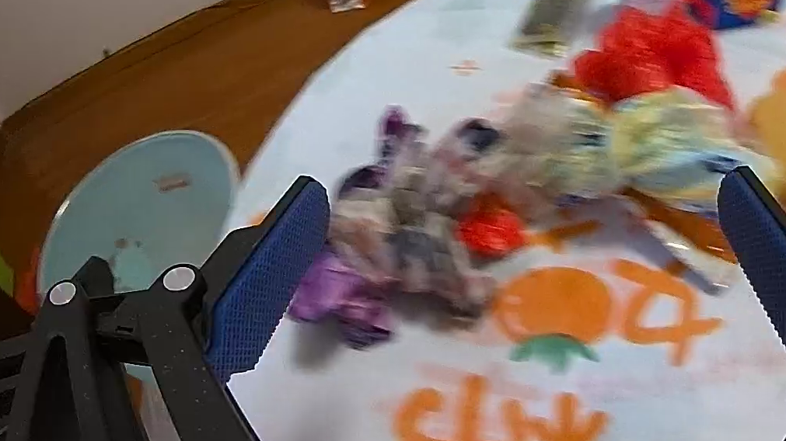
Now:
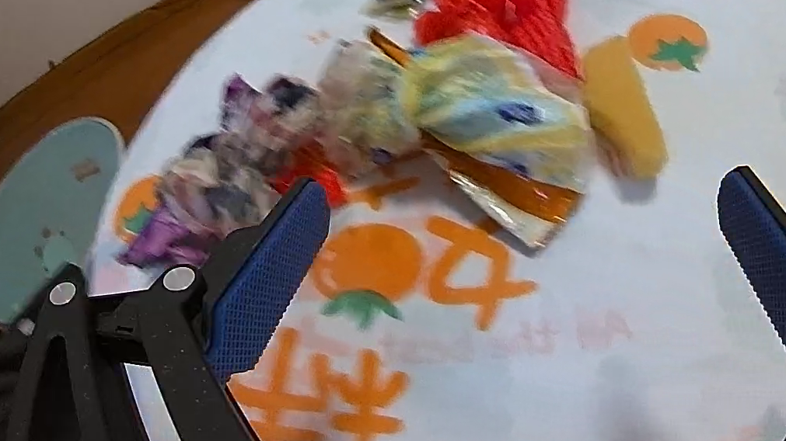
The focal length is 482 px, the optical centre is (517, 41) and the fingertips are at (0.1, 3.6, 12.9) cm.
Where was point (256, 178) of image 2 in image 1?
[449, 226]
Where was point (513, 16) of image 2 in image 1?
[684, 64]
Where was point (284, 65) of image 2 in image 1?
[442, 97]
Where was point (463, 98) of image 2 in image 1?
[670, 150]
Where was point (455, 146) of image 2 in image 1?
[654, 194]
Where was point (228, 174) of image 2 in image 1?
[413, 219]
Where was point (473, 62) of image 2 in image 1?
[675, 114]
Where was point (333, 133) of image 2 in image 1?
[515, 177]
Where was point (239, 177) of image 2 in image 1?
[431, 224]
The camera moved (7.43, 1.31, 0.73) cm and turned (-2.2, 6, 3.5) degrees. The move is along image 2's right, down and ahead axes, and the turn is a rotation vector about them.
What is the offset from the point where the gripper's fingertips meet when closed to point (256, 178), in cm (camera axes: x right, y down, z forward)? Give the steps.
In image 1: (449, 226)
Lens distortion: too large to triangulate
Estimated depth ≈ 19.3 cm
Right of the camera ≈ -12.1 cm
Down from the camera ≈ 6.4 cm
From the fingertips = (right, down, depth) - fingertips = (-12.1, 6.4, 19.3) - (0.1, 3.6, 12.9) = (-12.2, 2.8, 6.4) cm
Would the fingertips close on that exact spot? no
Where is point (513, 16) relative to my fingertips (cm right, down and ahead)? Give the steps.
In image 1: (684, 64)
Lens distortion: small
Without the rotation = (684, 64) rotated by (2.2, -6, -3.5) degrees = (630, 37)
Disparity in x = 630 - 513 = 117 px
Pixels from centre = 630 - 517 = 113 px
Depth = (focal length * move right - pixels from centre * move ahead) / disparity = (482 * 7.43 - 113 * 0.73) / 117 = (3581.26 - 82.49) / 117 = 3498.77 / 117 = 29.9 cm
Right of the camera = (x - centre x) * depth / focal length = (513 - 517) * 29.9 / 482 = -0.2 cm
Down from the camera = (y - centre y) * depth / focal length = (16 - 41) * 29.9 / 482 = -1.6 cm
From the fingertips = (right, down, depth) - fingertips = (-0.2, -1.6, 29.9) - (0.1, 3.6, 12.9) = (-0.3, -5.2, 17.0) cm
Would the fingertips close on that exact spot? no
